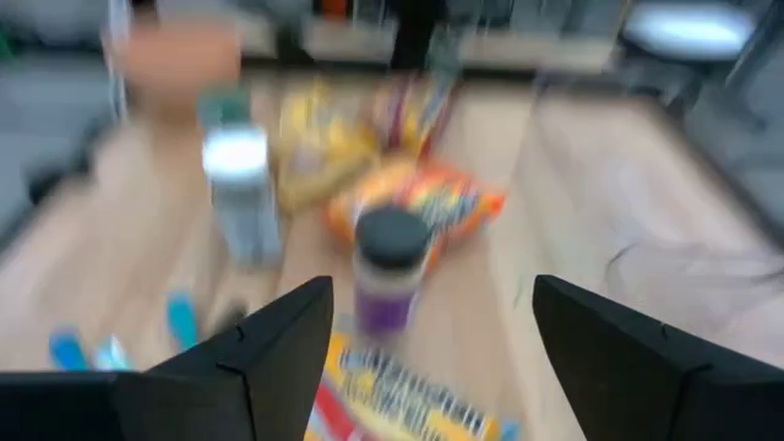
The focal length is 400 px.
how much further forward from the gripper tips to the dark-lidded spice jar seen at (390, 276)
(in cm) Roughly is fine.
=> 11cm
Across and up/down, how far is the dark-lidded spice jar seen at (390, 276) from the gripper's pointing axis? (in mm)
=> Left 13mm, then down 55mm
